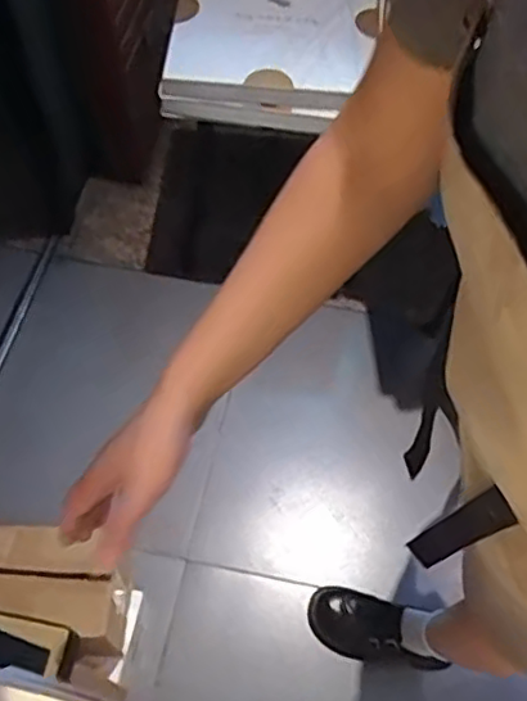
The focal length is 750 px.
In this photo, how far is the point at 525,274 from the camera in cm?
28.7

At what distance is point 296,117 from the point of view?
4.196 ft

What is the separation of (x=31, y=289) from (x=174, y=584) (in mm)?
735

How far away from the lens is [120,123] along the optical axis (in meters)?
1.889

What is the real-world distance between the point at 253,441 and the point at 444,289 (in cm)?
53.7

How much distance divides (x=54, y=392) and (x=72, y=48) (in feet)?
2.587

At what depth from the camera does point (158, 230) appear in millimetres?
1683

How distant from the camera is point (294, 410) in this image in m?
1.477

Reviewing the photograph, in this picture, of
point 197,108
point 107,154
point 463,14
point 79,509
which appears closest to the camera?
point 463,14

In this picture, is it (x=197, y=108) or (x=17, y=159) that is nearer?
(x=197, y=108)

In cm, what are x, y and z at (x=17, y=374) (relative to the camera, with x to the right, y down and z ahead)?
(-52.3, 5.1, 160.7)

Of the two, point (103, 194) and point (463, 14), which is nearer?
point (463, 14)

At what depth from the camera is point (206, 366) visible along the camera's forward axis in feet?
1.665

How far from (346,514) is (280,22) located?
0.906m

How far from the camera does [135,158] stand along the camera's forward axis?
1954mm

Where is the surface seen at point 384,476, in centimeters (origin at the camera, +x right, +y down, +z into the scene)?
(23.7, 24.7, 145.4)

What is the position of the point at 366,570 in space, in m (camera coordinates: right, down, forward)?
(0.192, 0.409, 1.384)

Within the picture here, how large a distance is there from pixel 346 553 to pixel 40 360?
2.554 feet

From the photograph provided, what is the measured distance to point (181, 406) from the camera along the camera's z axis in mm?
514

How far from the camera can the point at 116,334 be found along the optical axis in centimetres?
179.7

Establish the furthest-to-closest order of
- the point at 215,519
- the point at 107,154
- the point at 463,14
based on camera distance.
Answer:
the point at 107,154
the point at 215,519
the point at 463,14

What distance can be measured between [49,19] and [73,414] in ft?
2.825

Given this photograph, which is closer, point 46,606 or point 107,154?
point 46,606
